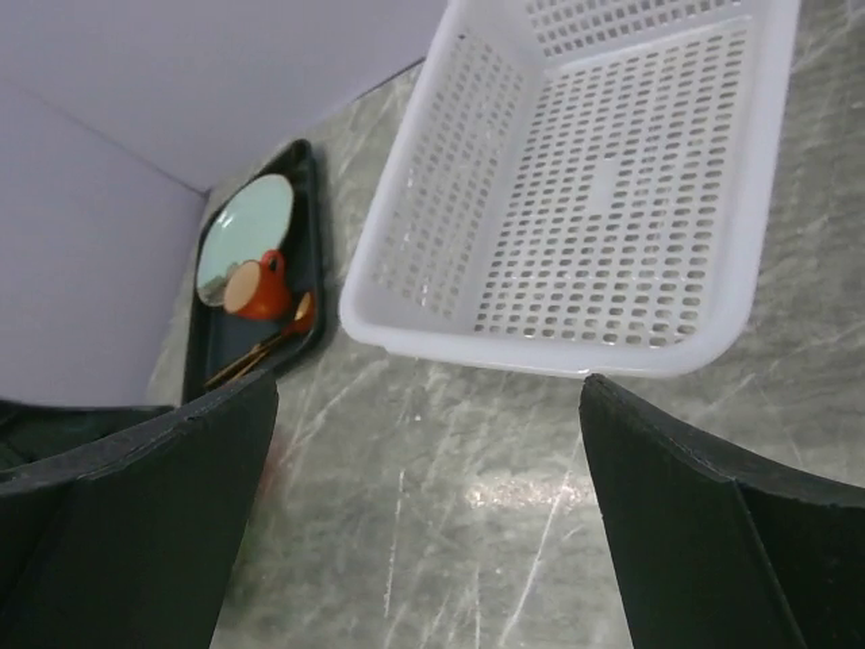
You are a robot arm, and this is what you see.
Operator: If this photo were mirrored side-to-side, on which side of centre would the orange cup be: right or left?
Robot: right
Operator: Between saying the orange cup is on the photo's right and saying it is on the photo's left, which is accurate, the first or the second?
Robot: the second
